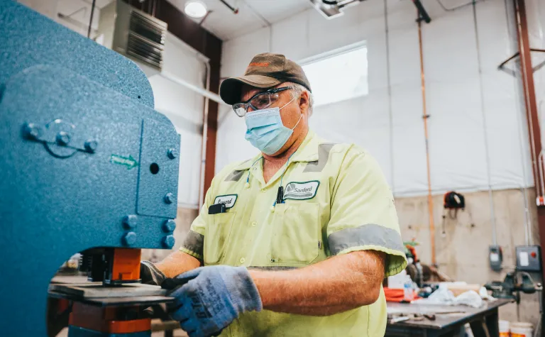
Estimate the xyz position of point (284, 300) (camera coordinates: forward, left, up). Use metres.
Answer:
(0.84, -0.03, -0.28)

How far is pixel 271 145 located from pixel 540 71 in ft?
12.7

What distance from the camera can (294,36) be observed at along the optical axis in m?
5.82

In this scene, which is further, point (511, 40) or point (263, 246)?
point (511, 40)

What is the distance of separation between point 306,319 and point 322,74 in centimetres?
478

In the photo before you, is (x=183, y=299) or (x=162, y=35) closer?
(x=183, y=299)

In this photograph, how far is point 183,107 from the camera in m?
5.81

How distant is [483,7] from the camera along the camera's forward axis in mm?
4398

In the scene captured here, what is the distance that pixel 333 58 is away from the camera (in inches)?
214

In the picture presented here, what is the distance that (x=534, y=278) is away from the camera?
3797 mm

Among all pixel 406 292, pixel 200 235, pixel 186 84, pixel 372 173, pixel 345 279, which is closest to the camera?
pixel 345 279

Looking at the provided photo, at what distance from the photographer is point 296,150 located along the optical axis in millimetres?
1415

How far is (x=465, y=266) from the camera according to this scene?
412cm

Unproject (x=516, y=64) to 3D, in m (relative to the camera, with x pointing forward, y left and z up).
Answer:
(4.16, -2.58, 1.09)

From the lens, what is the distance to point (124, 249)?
77 cm

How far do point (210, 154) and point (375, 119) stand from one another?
104 inches

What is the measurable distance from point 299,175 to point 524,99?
3.80 metres

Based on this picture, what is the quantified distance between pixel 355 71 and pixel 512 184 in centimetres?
231

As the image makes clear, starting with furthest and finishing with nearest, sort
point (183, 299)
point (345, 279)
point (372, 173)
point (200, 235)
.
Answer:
point (200, 235) > point (372, 173) > point (345, 279) > point (183, 299)

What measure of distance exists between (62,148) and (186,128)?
532cm

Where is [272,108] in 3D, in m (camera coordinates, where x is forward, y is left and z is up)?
(1.47, 0.00, 0.22)

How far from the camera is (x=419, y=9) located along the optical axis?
455 centimetres
